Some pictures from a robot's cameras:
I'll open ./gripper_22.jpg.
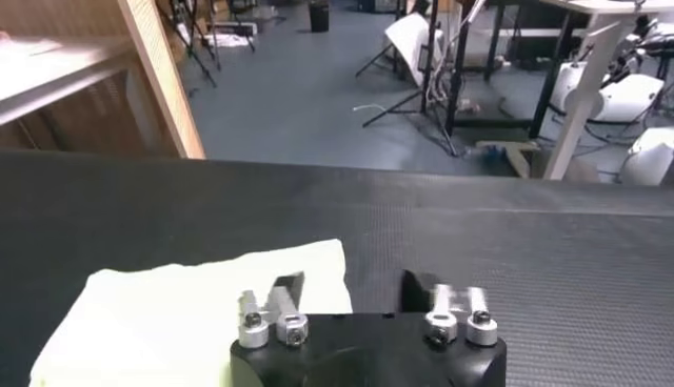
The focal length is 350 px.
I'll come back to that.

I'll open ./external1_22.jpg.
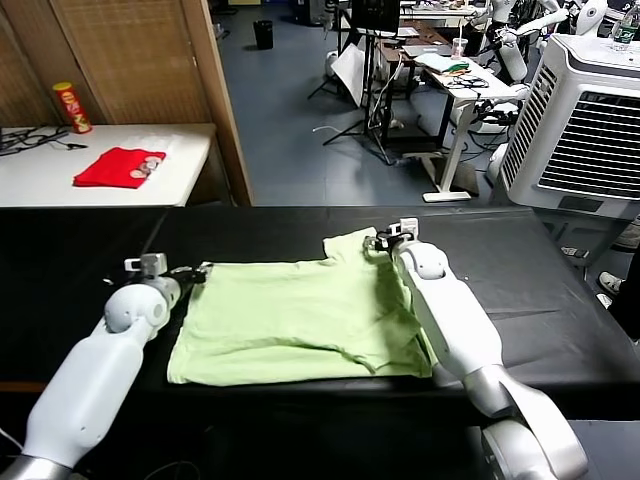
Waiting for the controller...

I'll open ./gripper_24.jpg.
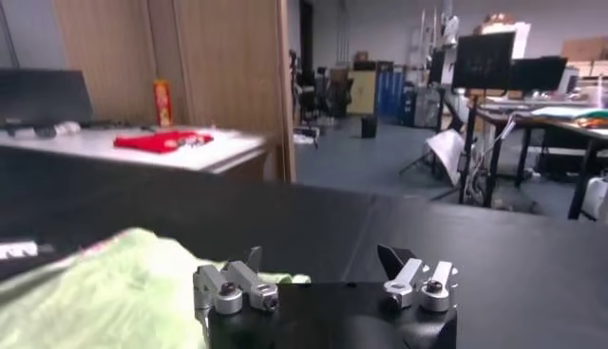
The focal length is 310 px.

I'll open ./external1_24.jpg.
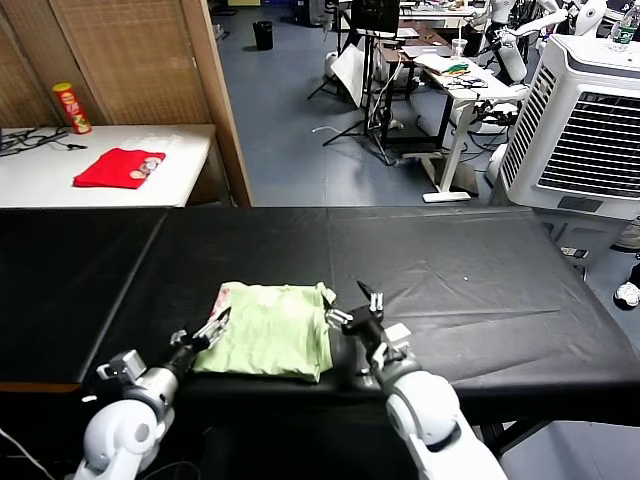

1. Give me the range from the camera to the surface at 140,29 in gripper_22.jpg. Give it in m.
about 0.735 m
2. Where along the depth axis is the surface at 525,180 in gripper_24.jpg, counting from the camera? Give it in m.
about 2.998 m
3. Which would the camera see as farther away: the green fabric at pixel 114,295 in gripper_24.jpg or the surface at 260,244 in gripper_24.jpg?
the surface at 260,244 in gripper_24.jpg
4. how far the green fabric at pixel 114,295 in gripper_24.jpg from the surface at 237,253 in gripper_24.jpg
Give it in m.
about 0.163 m
